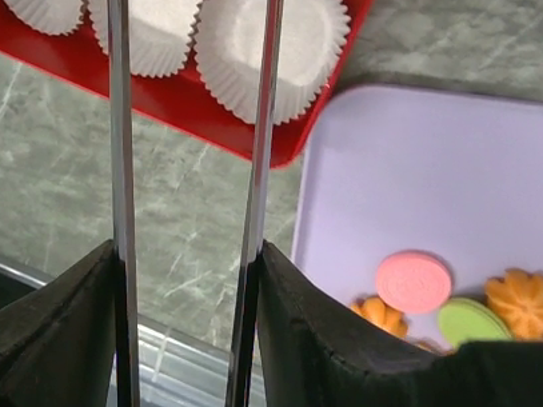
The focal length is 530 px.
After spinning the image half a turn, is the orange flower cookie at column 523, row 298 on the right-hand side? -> no
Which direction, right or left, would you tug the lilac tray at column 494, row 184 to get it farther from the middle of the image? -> right
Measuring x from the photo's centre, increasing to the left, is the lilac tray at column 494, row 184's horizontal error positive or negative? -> negative
